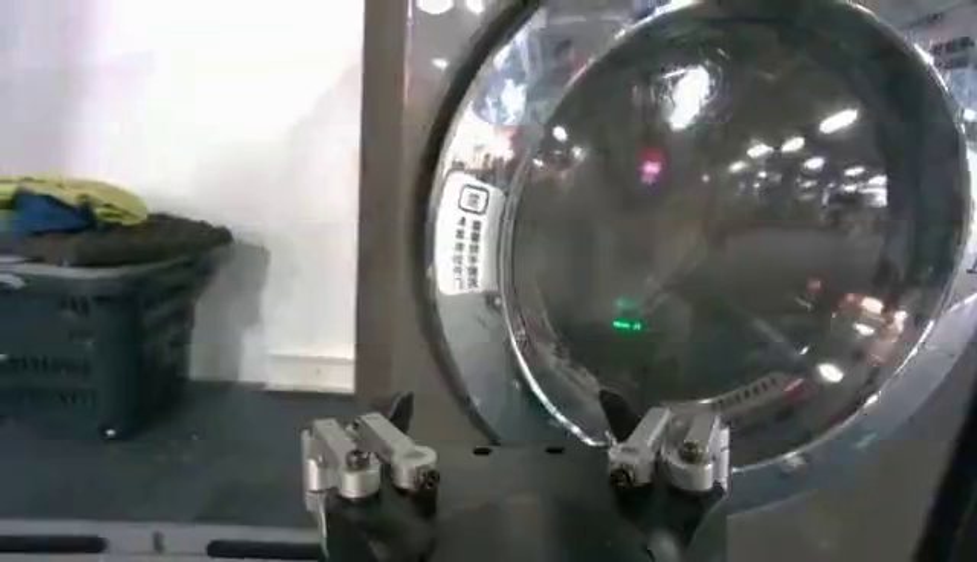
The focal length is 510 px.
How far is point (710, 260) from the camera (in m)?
0.56
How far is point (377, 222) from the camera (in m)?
0.47
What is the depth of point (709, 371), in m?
0.58
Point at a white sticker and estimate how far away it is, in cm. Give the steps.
Location: (461, 234)
Edge pixels: (463, 293), (472, 176)
Apparent size = √((472 − 463)² + (293 − 176)²) = 117 px
Physical size ≈ 10.2 cm
Distance from the camera = focal length × physical size ÷ apparent size = 510 × 10.2 ÷ 117 = 44.5 cm
